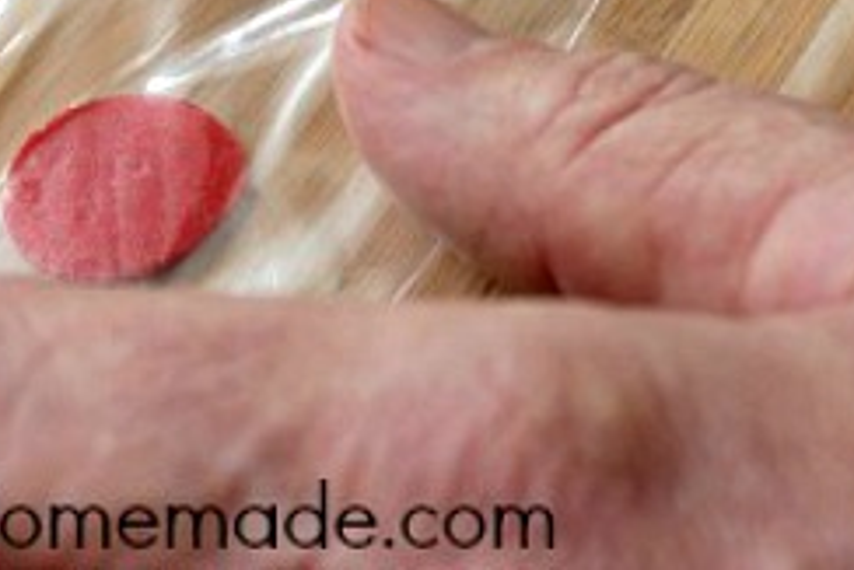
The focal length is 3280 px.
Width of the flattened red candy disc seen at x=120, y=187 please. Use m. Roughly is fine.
0.03 meters
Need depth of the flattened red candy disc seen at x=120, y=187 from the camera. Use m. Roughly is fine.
0.35 meters
